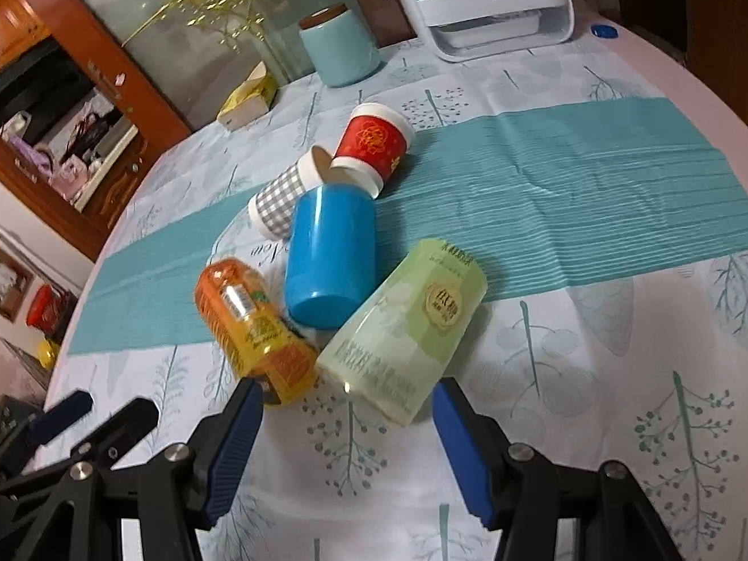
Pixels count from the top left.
In the wrist camera image, which vertical direction is the red paper cup at x=375, y=138 from the blue plastic cup at x=332, y=241? Select down or up.
a) down
b) up
b

Is the blue plastic cup at x=332, y=241 narrower than a width of 0.03 meters?
a) Yes
b) No
b

